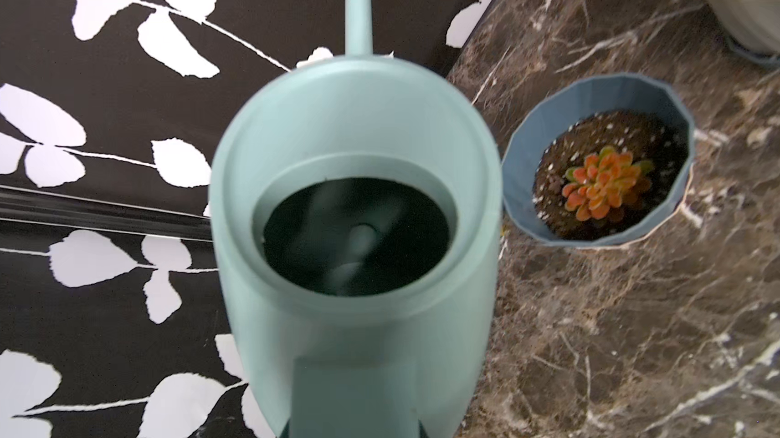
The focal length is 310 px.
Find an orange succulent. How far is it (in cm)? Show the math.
Location: (605, 183)
Endpoints: (602, 219), (611, 146)
Size in pixels = sqrt((611 - 602)**2 + (219 - 146)**2) = 74 px
True size ~ 6.3 cm
Depth = focal length * true size / size in pixels = 310 * 6.3 / 74 = 26.4 cm
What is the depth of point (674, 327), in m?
0.30
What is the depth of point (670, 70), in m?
0.31
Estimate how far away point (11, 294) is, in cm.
38.1
